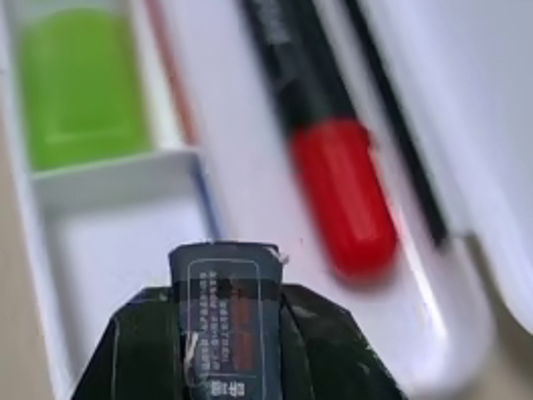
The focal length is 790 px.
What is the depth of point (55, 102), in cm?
17.4
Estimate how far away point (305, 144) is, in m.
0.172
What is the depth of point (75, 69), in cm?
17.7
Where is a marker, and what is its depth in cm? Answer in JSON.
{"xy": [328, 138], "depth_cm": 17.0}
